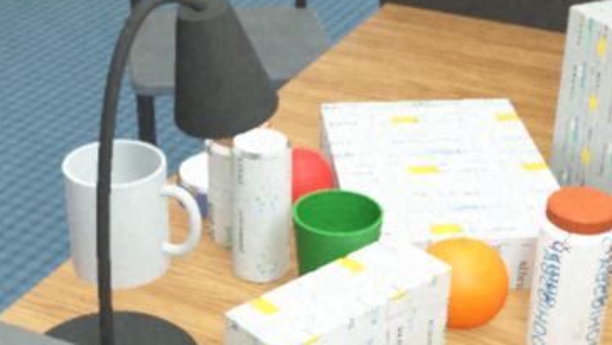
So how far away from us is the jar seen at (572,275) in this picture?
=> 90.5 centimeters
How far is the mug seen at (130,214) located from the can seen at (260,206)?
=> 11.3 centimeters
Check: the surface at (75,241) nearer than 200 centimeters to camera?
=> yes
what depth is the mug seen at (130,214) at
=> 101.1 centimeters
